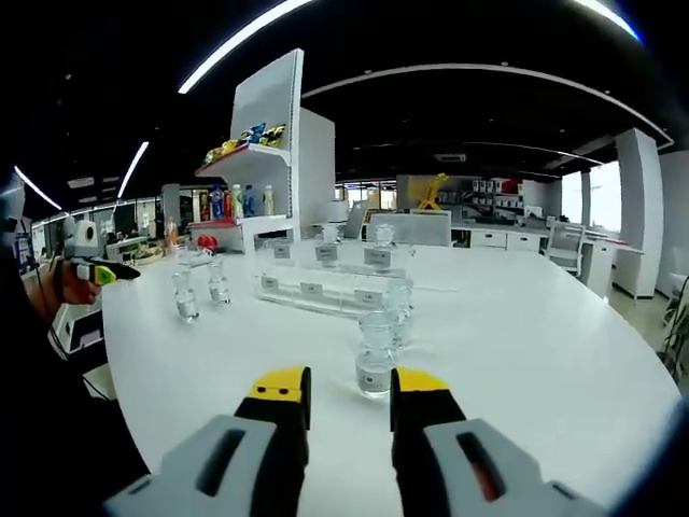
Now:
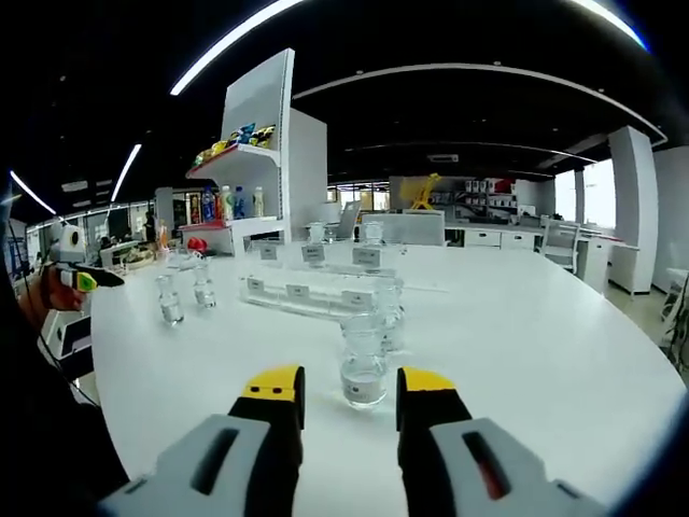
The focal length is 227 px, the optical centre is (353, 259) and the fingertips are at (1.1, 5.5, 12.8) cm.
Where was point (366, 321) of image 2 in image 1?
[381, 317]
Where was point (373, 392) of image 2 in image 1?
[384, 382]
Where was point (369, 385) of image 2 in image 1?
[382, 375]
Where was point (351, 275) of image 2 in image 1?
[362, 274]
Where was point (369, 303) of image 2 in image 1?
[380, 302]
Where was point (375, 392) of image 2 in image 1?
[387, 382]
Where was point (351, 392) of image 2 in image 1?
[365, 382]
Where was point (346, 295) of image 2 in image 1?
[357, 294]
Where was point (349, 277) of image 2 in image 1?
[359, 276]
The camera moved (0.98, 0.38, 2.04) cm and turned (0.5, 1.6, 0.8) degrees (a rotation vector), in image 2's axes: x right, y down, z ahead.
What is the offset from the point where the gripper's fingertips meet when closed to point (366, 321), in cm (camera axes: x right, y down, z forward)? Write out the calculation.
Match in image 1: (381, 317)
Lens distortion: small
With the camera's turn undone = (381, 317) rotated by (-0.5, -1.6, -0.8) degrees = (375, 319)
Disparity in x = 375 - 366 = 9 px, too small to triangulate
Depth by eye ≈ 17.9 cm
Right of the camera = (x - centre x) · depth / focal length = (366 - 353) · 17.9 / 227 = 1.0 cm
Down from the camera = (y - centre y) · depth / focal length = (321 - 259) · 17.9 / 227 = 4.9 cm
Offset = (right, down, depth) - fingertips = (1.0, 4.9, 17.9) - (1.1, 5.5, 12.8) = (-0.1, -0.6, 5.1) cm
If I closed now, would that point be between the fingertips? no
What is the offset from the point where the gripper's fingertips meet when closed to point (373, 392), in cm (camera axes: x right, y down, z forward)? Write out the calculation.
Match in image 1: (384, 382)
Lens distortion: too large to triangulate
Depth by eye ≈ 17.3 cm
Right of the camera ≈ 1.7 cm
Down from the camera ≈ 11.6 cm
Offset = (right, down, depth) - fingertips = (1.7, 11.6, 17.3) - (1.1, 5.5, 12.8) = (0.6, 6.1, 4.5) cm
If I closed now, would that point be between the fingertips? no
